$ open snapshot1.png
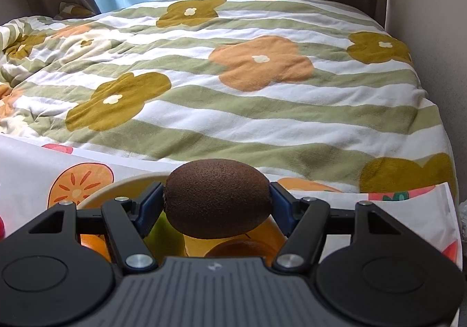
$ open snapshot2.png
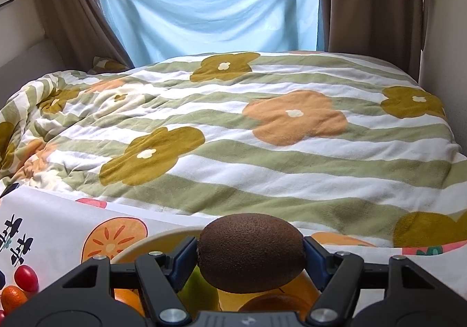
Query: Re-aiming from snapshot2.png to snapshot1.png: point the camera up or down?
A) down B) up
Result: A
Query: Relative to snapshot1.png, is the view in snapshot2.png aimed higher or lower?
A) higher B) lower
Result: A
